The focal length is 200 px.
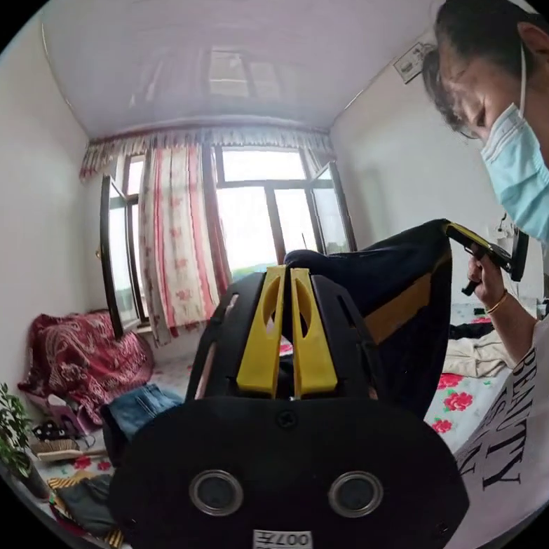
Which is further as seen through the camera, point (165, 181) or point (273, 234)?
point (273, 234)

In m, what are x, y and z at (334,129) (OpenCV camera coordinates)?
(0.971, -2.437, 2.667)

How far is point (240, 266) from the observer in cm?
260.9

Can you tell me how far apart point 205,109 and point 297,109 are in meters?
1.34

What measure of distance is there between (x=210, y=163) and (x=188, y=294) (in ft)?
5.66

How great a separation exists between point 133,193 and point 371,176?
3213mm

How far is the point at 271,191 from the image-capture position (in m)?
2.79

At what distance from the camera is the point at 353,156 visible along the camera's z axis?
2.46 metres

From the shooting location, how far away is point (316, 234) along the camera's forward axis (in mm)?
3089

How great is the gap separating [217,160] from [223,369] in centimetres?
300.1

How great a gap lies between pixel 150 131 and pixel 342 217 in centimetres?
307.6

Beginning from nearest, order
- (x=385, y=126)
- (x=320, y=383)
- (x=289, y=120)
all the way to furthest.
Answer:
1. (x=320, y=383)
2. (x=385, y=126)
3. (x=289, y=120)

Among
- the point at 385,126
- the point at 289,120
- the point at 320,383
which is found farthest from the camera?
the point at 289,120

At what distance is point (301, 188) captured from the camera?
2.98 m

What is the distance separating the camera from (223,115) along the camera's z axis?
2219mm

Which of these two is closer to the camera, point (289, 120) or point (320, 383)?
point (320, 383)

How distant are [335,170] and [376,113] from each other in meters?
1.11

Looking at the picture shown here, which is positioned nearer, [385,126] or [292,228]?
[385,126]

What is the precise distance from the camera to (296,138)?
271.5cm

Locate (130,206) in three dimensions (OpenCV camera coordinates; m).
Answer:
(-1.951, -0.875, 2.155)

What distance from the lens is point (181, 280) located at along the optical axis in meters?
2.17

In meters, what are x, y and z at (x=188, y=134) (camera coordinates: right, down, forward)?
(-1.248, -1.923, 2.197)

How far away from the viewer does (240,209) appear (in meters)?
2.62
